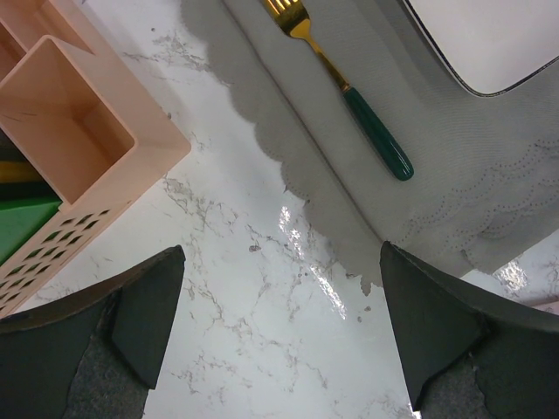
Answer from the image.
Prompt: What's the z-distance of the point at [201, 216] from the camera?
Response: 29.7 centimeters

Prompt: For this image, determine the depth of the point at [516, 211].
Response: 25.8 centimeters

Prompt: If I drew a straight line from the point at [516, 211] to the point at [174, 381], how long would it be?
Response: 33.2 centimeters

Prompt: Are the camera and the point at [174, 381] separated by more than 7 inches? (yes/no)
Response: yes

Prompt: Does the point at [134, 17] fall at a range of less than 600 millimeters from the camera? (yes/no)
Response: yes

